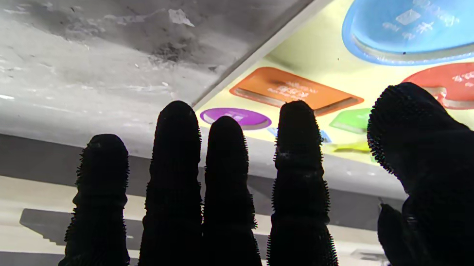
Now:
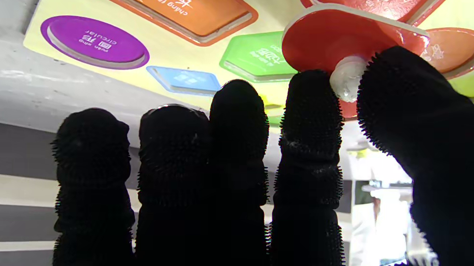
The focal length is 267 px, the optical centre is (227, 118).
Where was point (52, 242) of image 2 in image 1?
hidden
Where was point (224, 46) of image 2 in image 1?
[334, 115]
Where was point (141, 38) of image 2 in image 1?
[267, 114]
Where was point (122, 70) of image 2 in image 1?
[249, 130]
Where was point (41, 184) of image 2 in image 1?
hidden
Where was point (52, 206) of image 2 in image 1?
hidden
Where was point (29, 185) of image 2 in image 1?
hidden
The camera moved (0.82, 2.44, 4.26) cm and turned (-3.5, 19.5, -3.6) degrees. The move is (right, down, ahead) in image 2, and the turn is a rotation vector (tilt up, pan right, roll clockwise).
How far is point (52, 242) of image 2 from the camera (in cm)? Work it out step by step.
Same point in image 1: hidden, so can't triangulate
Depth by eye ≈ 38.8 cm
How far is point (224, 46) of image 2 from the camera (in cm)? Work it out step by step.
Same point in image 1: (334, 115)
Lens distortion: small
With the camera's turn undone = (334, 115) rotated by (3.5, -19.5, 3.6) degrees = (239, 103)
Disparity in y = 103 - 46 = 57 px
Pixels from centre = 103 - 118 = -15 px
Depth = (focal length * move down - pixels from centre * move ahead) / disparity = (267 * 2.44 - (-15) * 4.26) / 57 = (651.48 - (-63.9)) / 57 = 715.38 / 57 = 12.6 cm
